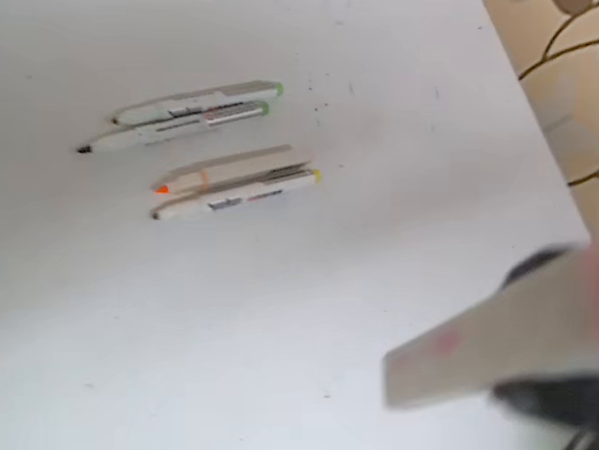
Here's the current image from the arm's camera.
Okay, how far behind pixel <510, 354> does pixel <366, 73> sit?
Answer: Roughly 0.420 metres.
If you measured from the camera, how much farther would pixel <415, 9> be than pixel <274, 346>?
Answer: Roughly 0.227 metres.
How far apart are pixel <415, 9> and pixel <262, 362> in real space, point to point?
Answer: Roughly 0.383 metres.
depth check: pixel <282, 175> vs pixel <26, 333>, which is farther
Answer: Pixel <282, 175>.
